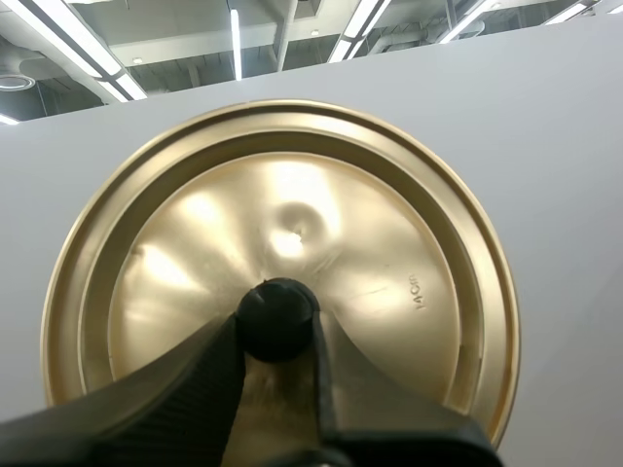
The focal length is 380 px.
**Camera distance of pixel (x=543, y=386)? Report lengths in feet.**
1.6

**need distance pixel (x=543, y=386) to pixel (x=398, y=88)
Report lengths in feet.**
1.4

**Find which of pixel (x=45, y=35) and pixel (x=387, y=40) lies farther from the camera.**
pixel (x=387, y=40)

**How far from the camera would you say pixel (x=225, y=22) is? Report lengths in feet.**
8.7

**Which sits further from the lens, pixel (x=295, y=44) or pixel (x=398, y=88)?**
pixel (x=295, y=44)

